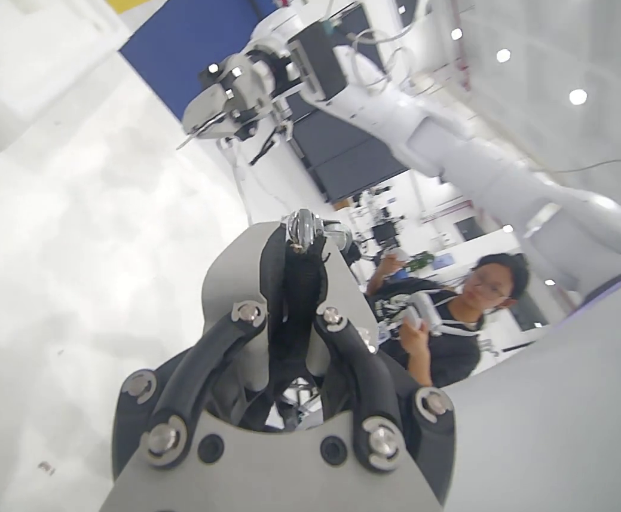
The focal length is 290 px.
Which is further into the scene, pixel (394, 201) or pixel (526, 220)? For pixel (394, 201) versus pixel (526, 220), the deeper object is pixel (394, 201).
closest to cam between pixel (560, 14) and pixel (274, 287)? Between pixel (274, 287) and pixel (560, 14), the nearer to the camera turns out to be pixel (274, 287).
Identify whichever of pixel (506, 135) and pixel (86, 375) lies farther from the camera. Of the pair pixel (506, 135) and pixel (86, 375), the one farther out is pixel (506, 135).
